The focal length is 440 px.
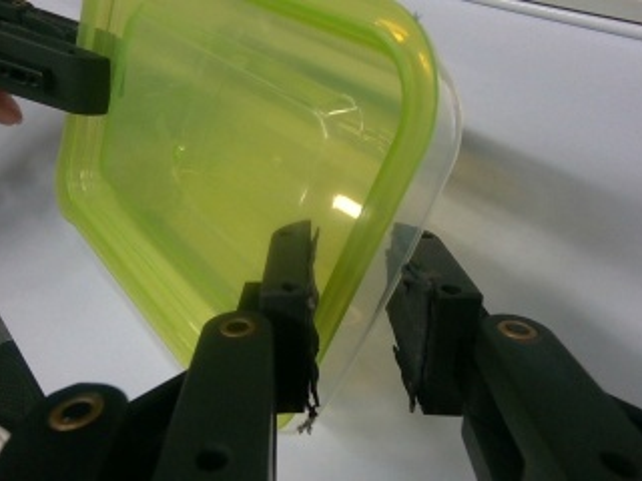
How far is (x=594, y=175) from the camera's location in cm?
14.7

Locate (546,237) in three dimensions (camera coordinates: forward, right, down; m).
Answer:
(0.145, 0.074, -0.001)

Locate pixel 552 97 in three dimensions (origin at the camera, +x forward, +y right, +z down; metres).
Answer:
(0.163, 0.086, -0.053)

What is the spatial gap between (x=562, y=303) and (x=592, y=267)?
0.015 metres

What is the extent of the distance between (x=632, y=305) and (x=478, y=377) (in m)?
0.084

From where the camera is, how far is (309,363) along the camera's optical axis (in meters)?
0.078

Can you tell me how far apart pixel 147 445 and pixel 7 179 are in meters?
0.279

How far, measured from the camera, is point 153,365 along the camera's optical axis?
0.177 m

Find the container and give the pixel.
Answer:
(235, 129)

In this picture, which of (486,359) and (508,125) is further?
(508,125)

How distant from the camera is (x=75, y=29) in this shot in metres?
0.168

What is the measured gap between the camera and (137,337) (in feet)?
0.609

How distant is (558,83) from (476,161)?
0.140 ft

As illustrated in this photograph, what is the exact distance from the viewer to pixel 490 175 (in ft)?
0.524

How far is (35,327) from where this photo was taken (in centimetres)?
21.0

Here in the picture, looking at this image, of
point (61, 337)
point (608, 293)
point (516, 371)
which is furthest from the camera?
point (61, 337)

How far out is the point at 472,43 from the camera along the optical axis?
18.5 centimetres

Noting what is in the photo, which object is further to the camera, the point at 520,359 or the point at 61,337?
the point at 61,337
